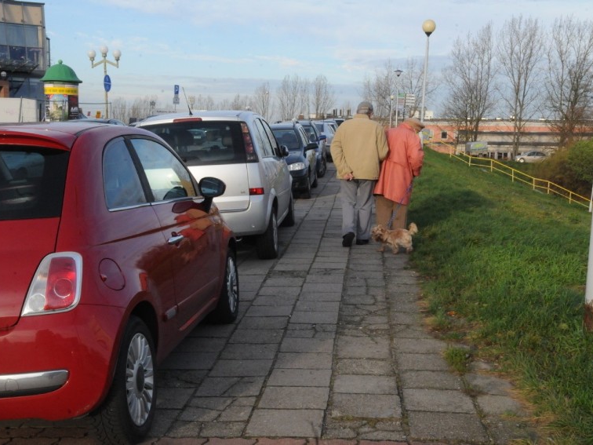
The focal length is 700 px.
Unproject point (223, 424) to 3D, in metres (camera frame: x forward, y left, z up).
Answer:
(4.03, 0.42, -1.16)

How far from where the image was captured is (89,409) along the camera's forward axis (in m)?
3.32

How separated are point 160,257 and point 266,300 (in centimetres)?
285

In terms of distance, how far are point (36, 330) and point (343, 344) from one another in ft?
9.24

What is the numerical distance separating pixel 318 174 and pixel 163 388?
57.9 ft

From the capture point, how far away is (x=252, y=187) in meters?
8.34

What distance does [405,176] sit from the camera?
9590 mm

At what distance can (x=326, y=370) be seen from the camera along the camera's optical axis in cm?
489

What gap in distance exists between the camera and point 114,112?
191 feet

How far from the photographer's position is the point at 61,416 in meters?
3.27

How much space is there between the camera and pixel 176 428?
3992 mm

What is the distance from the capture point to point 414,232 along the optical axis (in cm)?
891

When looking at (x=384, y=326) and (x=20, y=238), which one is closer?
(x=20, y=238)

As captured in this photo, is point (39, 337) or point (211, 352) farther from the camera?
point (211, 352)

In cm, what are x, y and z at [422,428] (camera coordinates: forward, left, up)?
(391, -70, -115)

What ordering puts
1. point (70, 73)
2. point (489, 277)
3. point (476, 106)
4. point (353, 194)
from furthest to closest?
point (476, 106), point (70, 73), point (353, 194), point (489, 277)

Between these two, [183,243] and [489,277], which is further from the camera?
[489,277]

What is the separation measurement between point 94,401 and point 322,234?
7.97m

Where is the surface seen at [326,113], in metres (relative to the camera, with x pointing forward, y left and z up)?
(68.31, -2.95, 10.63)

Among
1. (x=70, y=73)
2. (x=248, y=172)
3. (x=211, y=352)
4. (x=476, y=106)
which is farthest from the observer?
(x=476, y=106)

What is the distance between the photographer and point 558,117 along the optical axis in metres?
65.1

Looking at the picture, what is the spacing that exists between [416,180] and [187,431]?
49.5 feet

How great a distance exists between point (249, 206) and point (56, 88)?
105ft
